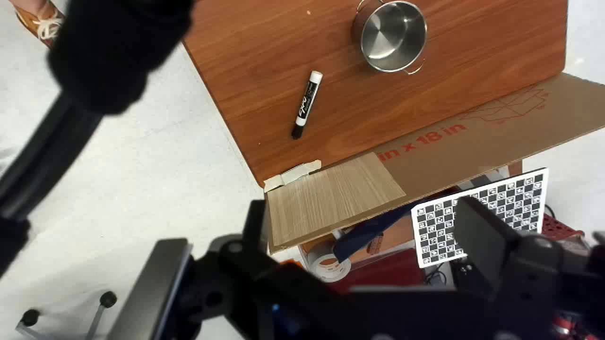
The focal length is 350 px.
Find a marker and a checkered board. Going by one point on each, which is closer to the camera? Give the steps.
Marker: at (307, 104), depth ≈ 58.1 cm
Checkered board: at (435, 232), depth ≈ 71.5 cm
Compare the depths: 58.1 < 71.5
Closer: marker
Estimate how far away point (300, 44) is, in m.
0.541
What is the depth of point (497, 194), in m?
0.705
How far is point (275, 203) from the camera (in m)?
0.613
